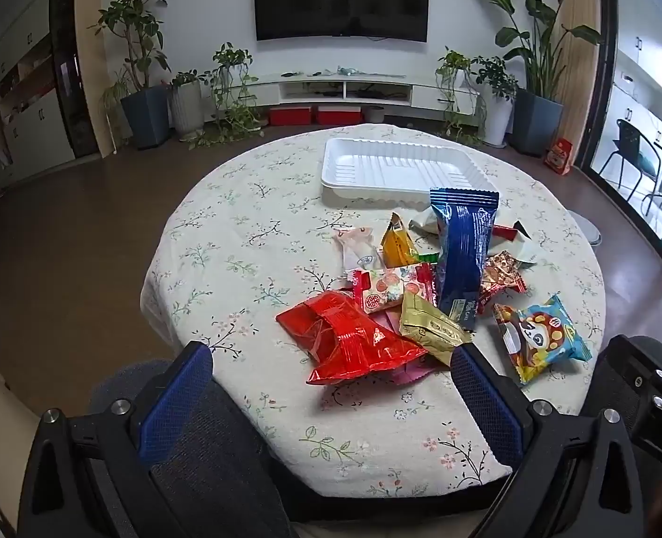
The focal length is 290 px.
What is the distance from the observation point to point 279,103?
6.372 feet

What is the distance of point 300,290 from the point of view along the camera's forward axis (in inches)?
13.17

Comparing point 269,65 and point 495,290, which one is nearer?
point 495,290

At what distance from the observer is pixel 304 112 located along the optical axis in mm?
2054

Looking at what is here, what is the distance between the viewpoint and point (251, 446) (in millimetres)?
207

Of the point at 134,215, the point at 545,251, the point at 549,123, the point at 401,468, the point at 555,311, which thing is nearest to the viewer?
the point at 401,468

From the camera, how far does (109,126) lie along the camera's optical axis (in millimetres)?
1918

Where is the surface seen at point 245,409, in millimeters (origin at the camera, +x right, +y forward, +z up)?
(-76, 229, -125)

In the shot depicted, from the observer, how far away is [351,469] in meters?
0.189

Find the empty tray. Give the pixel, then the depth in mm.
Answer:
(401, 168), 550 mm

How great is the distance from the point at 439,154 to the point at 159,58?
95.06 inches

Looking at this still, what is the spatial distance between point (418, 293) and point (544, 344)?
13.9 cm

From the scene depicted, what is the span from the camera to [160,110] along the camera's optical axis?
1.872m

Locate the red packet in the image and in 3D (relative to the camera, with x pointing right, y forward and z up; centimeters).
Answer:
(345, 342), at (1.1, 21.3, -5.5)

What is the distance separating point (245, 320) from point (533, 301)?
33.1cm

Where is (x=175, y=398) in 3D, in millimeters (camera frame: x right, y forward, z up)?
(-48, 73, -40)

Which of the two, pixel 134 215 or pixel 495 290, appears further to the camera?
pixel 134 215

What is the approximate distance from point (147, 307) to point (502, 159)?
2278 mm

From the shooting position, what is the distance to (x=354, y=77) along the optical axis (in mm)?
1839
